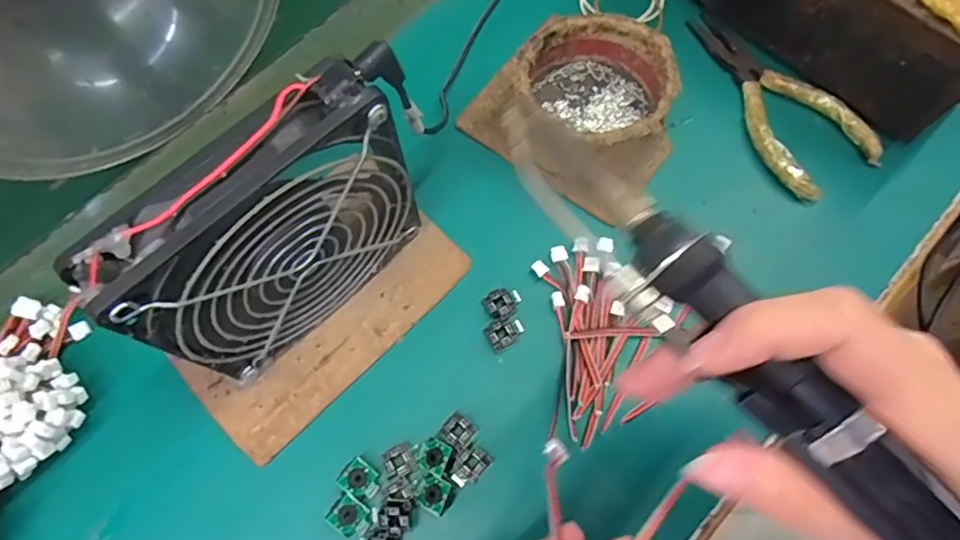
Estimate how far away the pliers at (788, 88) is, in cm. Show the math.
Edge pixels: (710, 17), (872, 166)
True span across the line of sight ≈ 12.6 cm
Span in pixels = sqrt((872 - 710)^2 + (166 - 17)^2) = 220 px
Focal length ≈ 580 px
Distance = focal length * true span / span in pixels = 580 * 12.6 / 220 = 33.2 cm
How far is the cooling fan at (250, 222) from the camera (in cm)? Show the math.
Edge pixels: (87, 313), (405, 79)
True span across the line of sight ≈ 16.8 cm
Span in pixels = sqrt((405 - 87)^2 + (313 - 79)^2) = 395 px
Distance = focal length * true span / span in pixels = 580 * 16.8 / 395 = 24.7 cm
